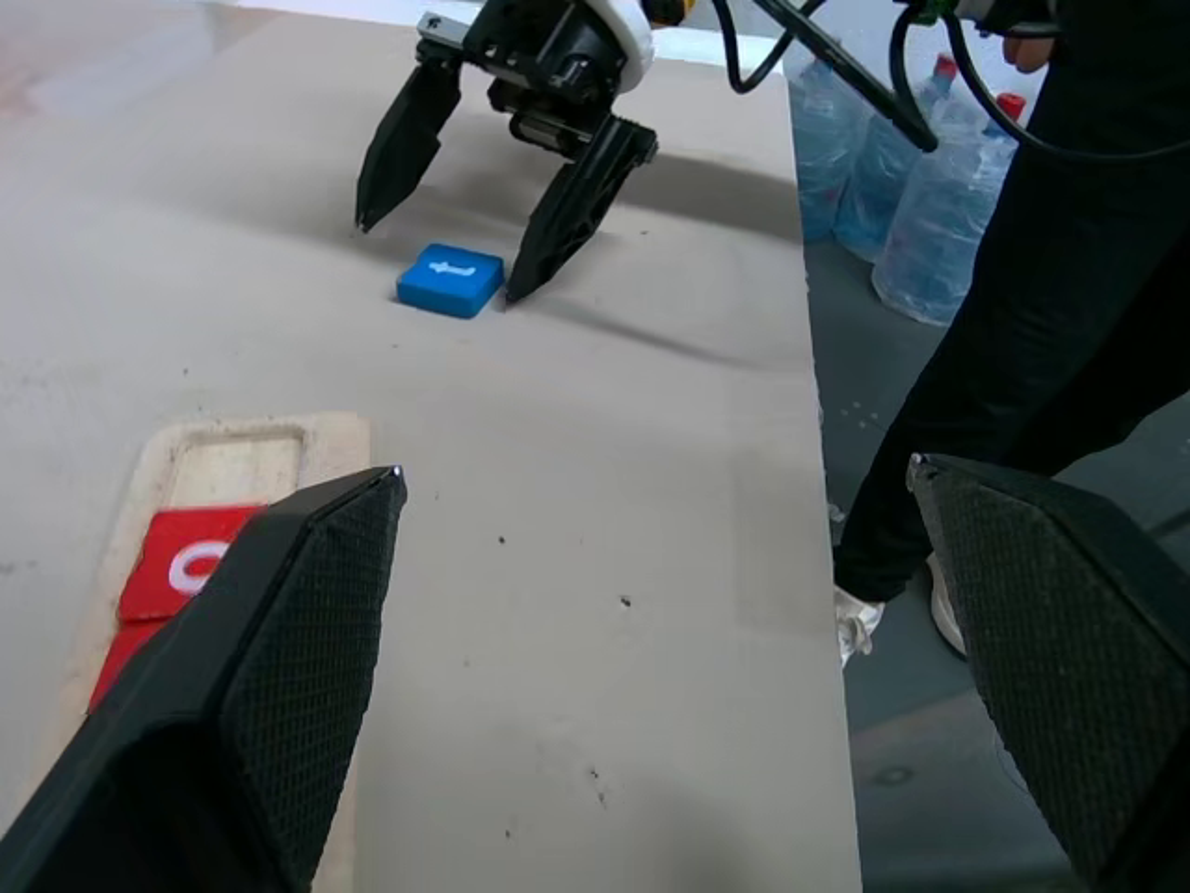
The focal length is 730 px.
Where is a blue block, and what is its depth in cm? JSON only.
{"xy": [452, 279], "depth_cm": 26.2}
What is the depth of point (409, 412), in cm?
22.4
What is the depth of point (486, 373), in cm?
24.1
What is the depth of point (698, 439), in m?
0.228
